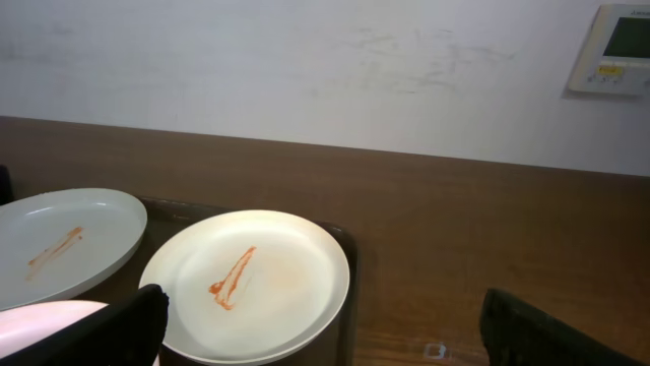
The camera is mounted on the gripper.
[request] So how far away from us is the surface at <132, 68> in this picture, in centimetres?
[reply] 60.3
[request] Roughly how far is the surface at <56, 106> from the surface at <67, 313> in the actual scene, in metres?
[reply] 0.573
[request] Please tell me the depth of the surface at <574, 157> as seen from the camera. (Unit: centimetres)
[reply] 60.3
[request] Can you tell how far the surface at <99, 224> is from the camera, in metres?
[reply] 0.379
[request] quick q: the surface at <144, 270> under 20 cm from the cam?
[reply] No
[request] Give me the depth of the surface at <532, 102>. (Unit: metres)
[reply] 0.565
